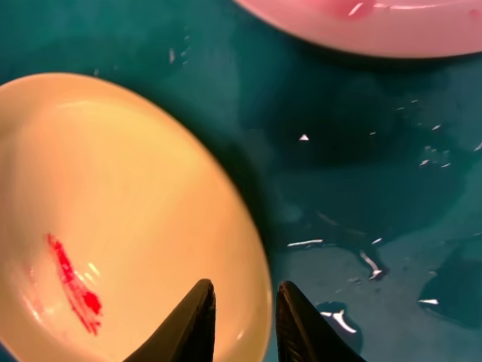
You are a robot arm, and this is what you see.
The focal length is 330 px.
The left-right offset of the white plate at 96,215 with respect to the end effector is 8 cm left.
From the lens, the white plate at 96,215 is about 17 cm away.
